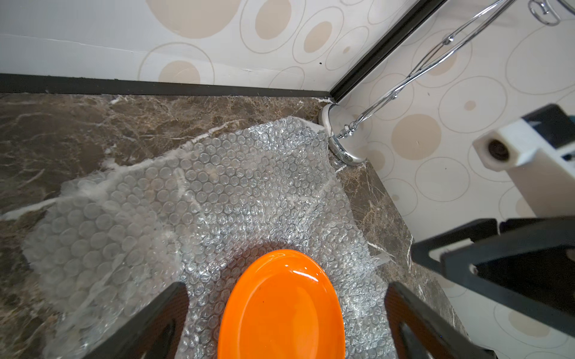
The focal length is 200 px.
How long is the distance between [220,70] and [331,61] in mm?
264

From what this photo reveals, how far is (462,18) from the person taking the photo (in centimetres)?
39.6

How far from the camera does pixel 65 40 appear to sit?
0.190 m

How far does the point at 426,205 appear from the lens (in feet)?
1.697

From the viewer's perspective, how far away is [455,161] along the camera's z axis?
45.7 cm

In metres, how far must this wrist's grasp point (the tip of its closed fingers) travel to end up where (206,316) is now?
0.131

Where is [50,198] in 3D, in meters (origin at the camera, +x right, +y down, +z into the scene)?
(-0.179, 0.014, 0.153)

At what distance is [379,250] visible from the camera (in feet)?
1.242

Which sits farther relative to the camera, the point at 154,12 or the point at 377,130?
the point at 377,130

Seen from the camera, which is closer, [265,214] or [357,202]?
[265,214]

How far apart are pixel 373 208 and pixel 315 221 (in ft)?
0.589

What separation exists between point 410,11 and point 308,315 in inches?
22.52

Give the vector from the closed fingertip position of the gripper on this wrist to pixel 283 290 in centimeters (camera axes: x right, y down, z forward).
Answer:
(-0.2, 6.8, 13.5)

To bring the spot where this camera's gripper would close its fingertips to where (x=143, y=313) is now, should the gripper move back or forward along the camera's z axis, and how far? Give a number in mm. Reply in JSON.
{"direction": "back", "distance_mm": 22}

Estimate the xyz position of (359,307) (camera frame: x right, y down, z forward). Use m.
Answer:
(0.109, 0.177, 0.295)

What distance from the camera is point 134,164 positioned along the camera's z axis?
0.196 meters

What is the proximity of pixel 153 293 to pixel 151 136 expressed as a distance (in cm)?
14.5

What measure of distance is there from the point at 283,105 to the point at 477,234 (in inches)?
12.67

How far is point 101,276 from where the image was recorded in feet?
0.500

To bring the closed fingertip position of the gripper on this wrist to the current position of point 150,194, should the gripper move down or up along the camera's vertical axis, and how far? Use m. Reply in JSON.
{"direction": "up", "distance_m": 0.036}

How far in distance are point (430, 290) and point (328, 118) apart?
16.13 inches

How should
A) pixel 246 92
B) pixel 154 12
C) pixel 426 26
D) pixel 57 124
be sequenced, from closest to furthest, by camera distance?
pixel 57 124, pixel 154 12, pixel 246 92, pixel 426 26

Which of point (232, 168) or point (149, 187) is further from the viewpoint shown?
point (232, 168)

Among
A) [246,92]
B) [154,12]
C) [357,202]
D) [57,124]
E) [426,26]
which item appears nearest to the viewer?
[57,124]

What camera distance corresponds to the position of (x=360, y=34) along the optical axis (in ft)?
1.382

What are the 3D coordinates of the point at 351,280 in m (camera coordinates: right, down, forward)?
(0.101, 0.145, 0.306)

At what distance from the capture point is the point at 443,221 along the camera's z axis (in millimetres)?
501
